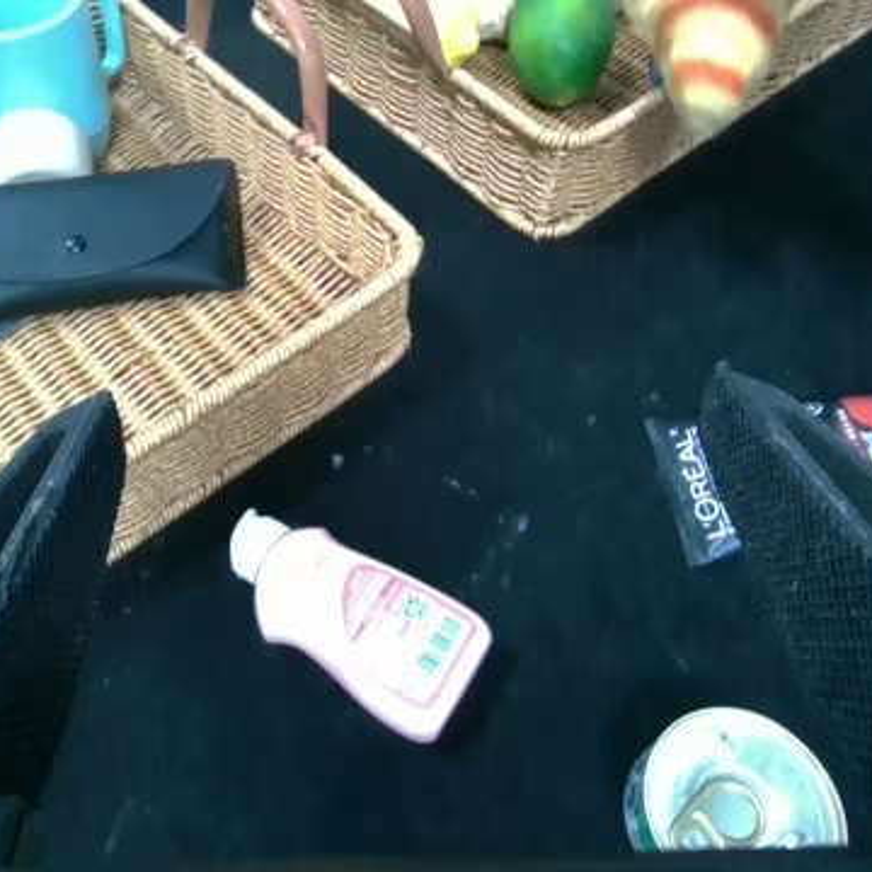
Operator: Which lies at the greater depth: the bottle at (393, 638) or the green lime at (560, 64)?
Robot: green lime
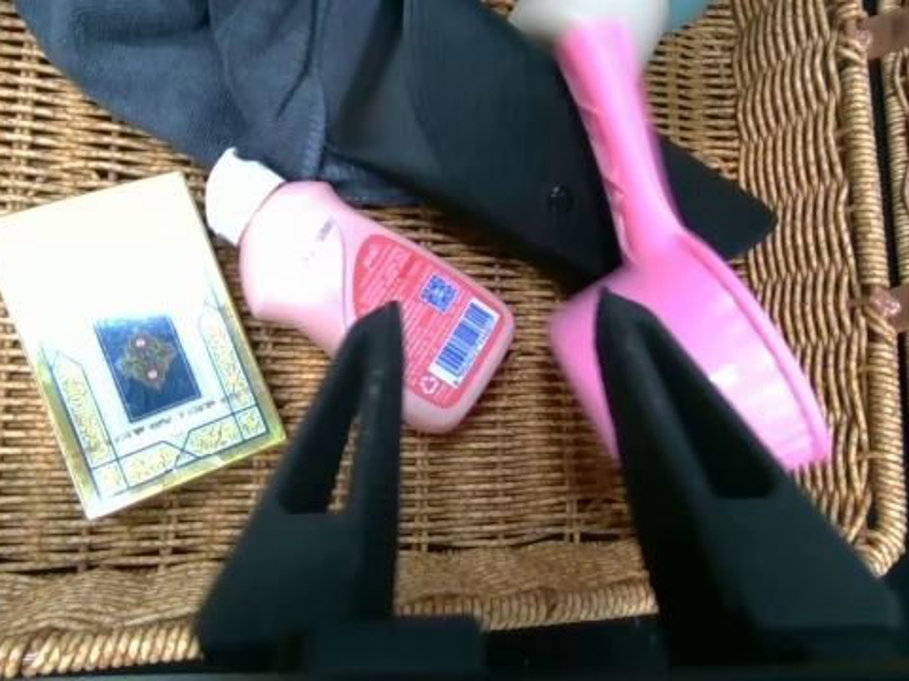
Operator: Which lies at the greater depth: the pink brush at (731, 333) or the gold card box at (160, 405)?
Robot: gold card box
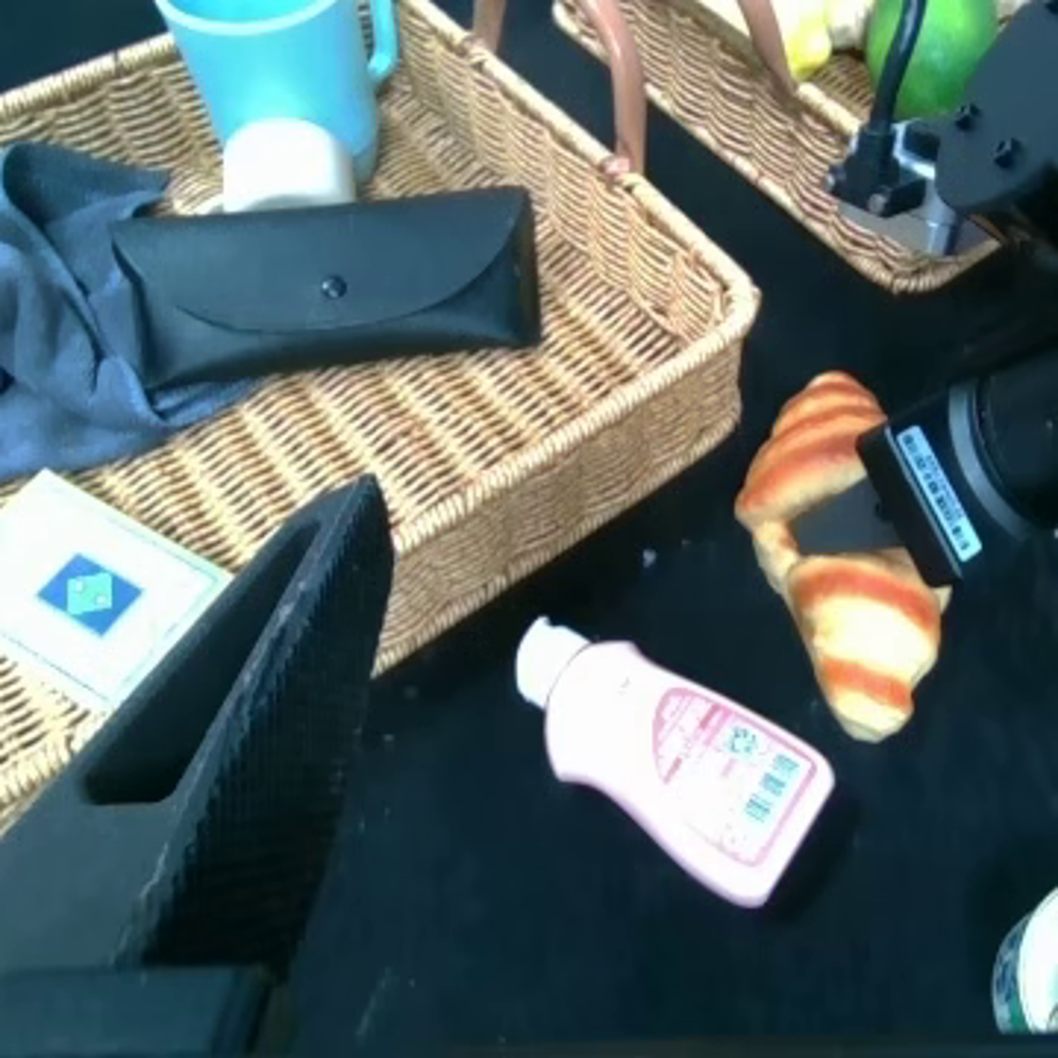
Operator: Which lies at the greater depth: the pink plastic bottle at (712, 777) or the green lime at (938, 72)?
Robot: green lime
